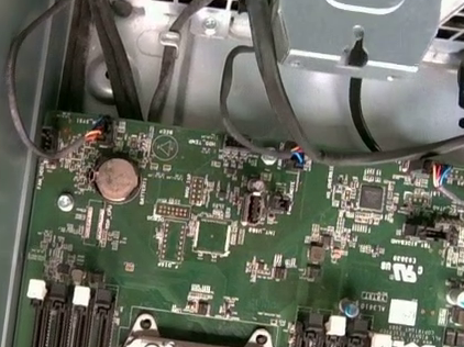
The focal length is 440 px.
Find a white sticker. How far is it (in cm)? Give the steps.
Position in the image: (401, 310)
Opposite edges: (389, 310), (416, 314)
Apparent size = sqrt((416 - 389)^2 + (314 - 310)^2) = 27 px
Real size: about 1.4 cm
Depth = focal length * real size / apparent size = 440 * 1.4 / 27 = 22.8 cm
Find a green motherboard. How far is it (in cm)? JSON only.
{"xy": [203, 235], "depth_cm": 21.0}
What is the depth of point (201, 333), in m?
0.21
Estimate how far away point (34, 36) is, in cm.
19.1
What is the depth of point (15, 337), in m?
0.21
